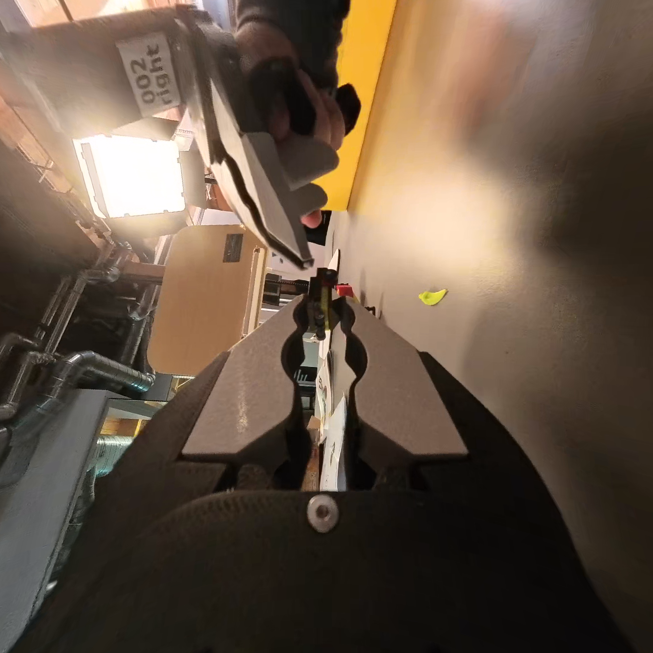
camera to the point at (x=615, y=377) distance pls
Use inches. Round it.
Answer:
3
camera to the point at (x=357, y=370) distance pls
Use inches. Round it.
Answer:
4
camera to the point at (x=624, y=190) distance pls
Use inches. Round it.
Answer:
3
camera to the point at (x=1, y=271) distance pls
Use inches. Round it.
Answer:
86
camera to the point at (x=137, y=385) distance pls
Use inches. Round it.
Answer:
124
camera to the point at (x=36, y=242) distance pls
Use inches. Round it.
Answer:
94
